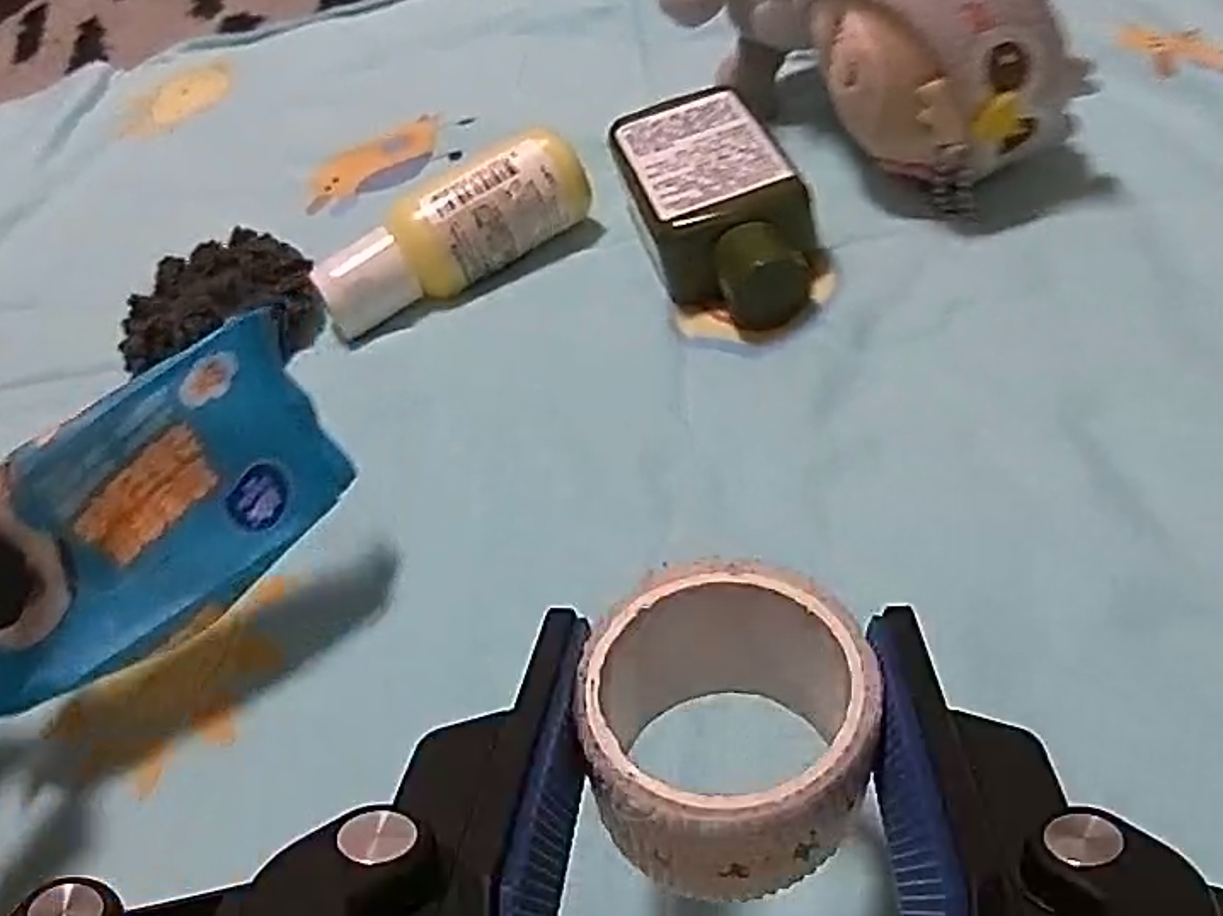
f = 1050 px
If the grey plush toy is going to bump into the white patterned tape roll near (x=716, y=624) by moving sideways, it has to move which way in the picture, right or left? left
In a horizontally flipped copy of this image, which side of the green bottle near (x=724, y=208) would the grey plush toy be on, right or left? left
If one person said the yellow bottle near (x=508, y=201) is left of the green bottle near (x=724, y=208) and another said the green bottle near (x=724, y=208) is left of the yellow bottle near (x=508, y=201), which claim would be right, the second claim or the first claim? the first claim
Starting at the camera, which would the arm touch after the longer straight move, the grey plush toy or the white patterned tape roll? the grey plush toy
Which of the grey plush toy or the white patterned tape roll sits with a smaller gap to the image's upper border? the grey plush toy
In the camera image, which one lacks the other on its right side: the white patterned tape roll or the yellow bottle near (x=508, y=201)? the white patterned tape roll
